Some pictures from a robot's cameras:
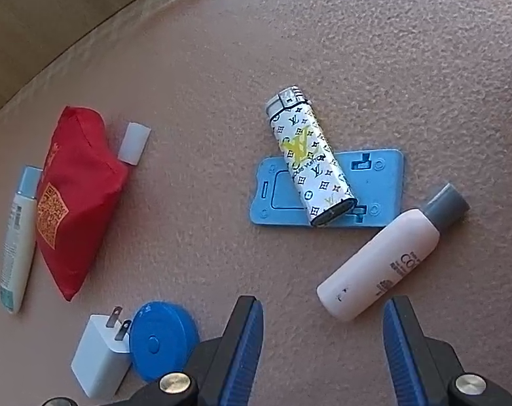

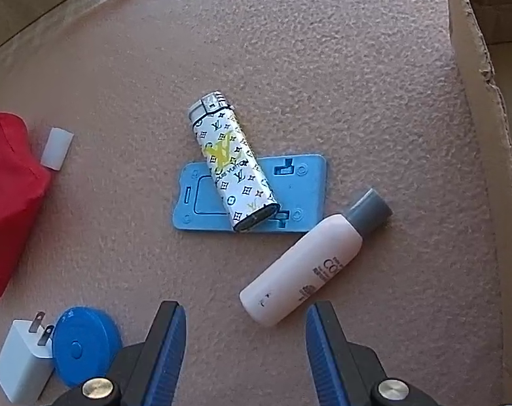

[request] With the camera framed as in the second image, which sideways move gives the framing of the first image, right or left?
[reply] left
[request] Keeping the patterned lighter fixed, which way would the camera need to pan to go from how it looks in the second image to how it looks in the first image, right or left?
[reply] left
